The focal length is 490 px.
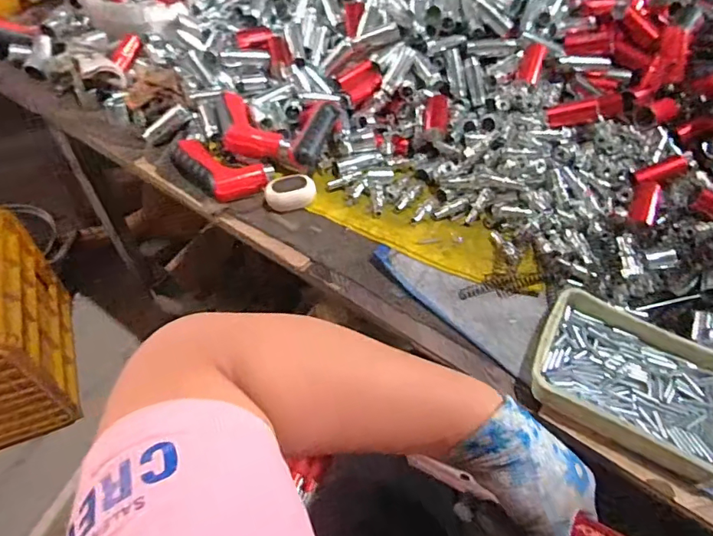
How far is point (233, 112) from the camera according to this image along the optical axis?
670mm

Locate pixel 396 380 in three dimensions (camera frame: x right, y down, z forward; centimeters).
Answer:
(2.6, 7.4, 32.3)

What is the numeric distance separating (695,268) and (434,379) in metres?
0.454

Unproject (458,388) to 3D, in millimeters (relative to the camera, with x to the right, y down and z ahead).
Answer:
(68, 81, 326)

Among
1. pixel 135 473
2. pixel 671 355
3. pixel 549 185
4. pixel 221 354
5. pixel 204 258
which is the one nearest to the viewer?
pixel 135 473

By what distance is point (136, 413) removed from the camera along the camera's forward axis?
0.253 metres

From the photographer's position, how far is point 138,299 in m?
1.226

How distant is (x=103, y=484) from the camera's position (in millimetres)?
225

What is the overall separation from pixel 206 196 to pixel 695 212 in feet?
2.056

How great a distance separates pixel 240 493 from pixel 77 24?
864mm

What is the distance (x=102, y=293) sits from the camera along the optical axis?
1214 mm

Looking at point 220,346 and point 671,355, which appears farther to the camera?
point 671,355

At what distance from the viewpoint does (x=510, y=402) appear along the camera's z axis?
0.329 metres

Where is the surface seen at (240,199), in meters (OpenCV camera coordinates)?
(-0.151, -0.089, 0.649)

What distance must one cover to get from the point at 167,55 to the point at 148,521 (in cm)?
74.2

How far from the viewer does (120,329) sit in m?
1.238

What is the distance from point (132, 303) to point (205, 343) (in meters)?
1.046

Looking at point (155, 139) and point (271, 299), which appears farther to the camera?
point (271, 299)

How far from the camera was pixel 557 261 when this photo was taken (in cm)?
60.8

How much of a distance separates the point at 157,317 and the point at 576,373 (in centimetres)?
101.2

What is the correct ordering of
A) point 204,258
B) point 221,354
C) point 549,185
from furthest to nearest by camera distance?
point 204,258 → point 549,185 → point 221,354

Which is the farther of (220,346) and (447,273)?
(447,273)

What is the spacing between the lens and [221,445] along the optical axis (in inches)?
9.84
